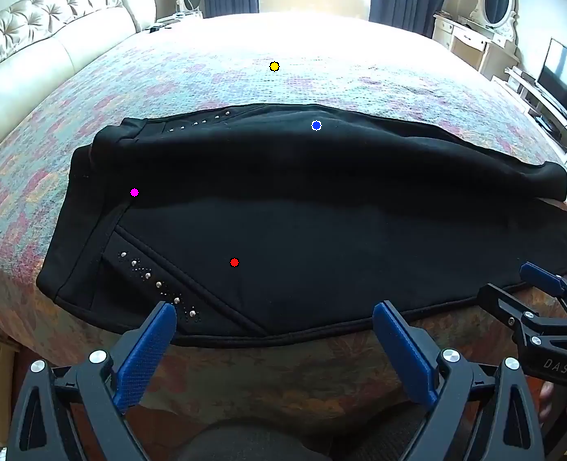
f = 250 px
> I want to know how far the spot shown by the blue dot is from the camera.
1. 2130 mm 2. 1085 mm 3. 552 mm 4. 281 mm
4. 281 mm
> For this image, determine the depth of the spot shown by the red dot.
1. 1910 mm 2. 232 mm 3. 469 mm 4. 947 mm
2. 232 mm
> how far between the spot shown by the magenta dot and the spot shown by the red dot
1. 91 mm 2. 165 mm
2. 165 mm
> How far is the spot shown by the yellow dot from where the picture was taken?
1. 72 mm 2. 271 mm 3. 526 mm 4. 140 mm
3. 526 mm
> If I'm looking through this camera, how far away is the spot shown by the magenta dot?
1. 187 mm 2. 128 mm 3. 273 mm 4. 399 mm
3. 273 mm
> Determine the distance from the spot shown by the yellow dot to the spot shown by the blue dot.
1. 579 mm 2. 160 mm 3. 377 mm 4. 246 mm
3. 377 mm
